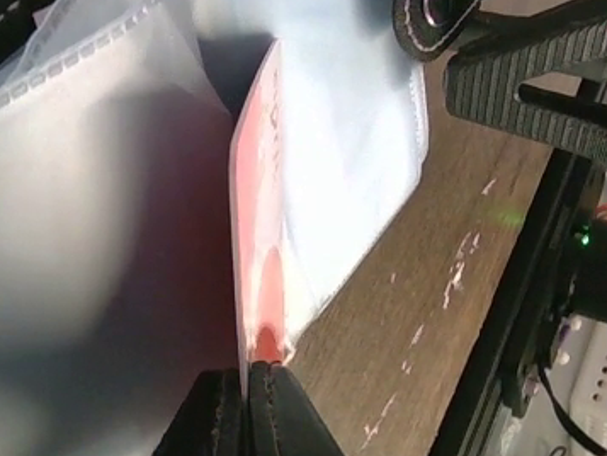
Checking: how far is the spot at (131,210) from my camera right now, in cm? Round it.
Depth: 9 centimeters.

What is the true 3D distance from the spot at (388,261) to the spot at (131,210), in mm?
Looks like 127 millimeters.

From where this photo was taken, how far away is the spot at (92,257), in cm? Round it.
Close to 9 centimeters.

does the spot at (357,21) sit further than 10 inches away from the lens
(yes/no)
no

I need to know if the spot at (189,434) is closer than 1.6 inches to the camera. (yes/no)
no

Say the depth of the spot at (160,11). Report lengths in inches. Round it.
It's 3 inches away.

